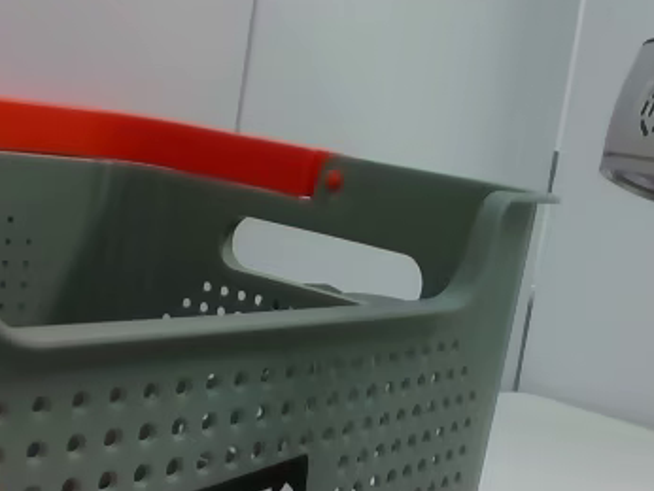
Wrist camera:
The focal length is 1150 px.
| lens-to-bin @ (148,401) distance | 27.4 centimeters |
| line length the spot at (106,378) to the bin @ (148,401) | 1.6 centimeters |
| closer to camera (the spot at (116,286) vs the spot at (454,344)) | the spot at (454,344) |
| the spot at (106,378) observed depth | 26.2 centimeters |
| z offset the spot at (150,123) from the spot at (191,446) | 27.3 centimeters |
